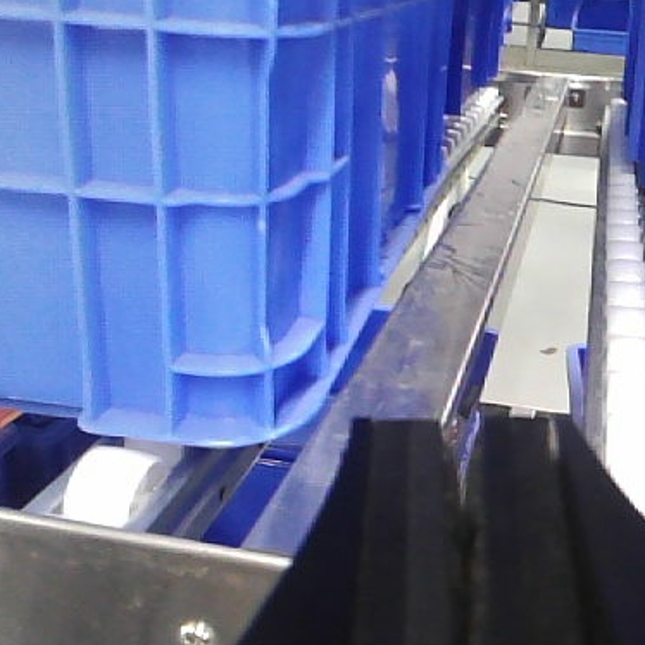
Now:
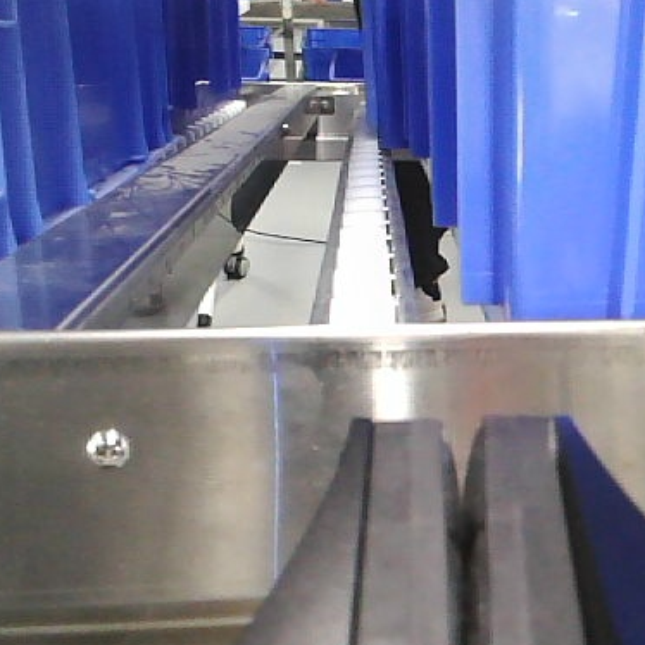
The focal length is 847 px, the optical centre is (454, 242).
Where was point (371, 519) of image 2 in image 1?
moved
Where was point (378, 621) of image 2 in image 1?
moved
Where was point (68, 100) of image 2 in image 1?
[374, 194]
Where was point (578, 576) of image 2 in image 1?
on the gripper
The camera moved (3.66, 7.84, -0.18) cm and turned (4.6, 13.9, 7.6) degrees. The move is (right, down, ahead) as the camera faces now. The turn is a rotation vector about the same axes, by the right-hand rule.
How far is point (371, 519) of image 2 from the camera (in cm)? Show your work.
In image 1: it moved, so can't triangulate
Estimated depth ≈ 8.8 cm
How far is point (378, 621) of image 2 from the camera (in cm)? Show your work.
In image 1: it moved, so can't triangulate
Estimated depth ≈ 7.5 cm
